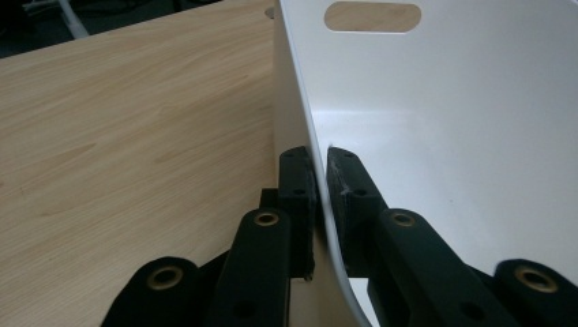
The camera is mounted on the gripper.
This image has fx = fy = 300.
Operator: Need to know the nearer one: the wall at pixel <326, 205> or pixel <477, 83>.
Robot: the wall at pixel <326, 205>
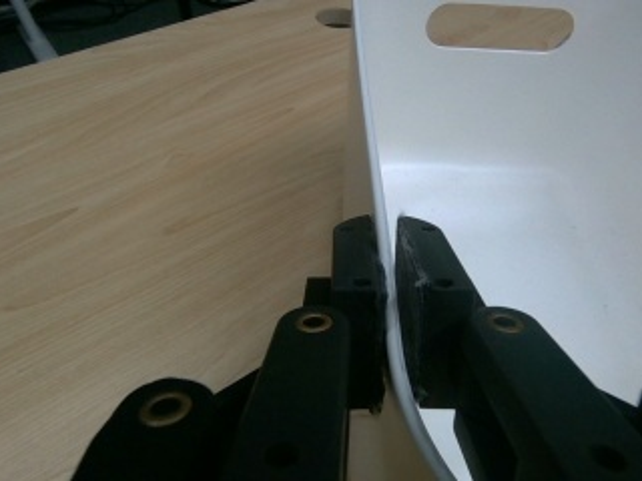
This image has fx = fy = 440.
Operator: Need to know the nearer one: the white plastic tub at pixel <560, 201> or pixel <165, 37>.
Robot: the white plastic tub at pixel <560, 201>
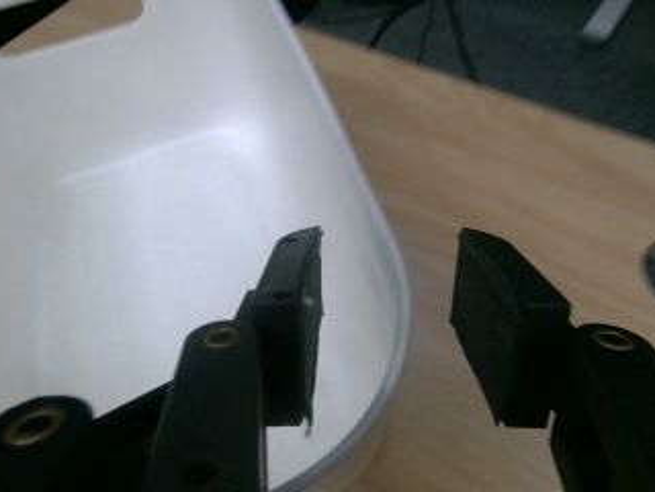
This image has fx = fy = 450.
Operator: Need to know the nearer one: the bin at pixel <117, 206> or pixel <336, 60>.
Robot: the bin at pixel <117, 206>
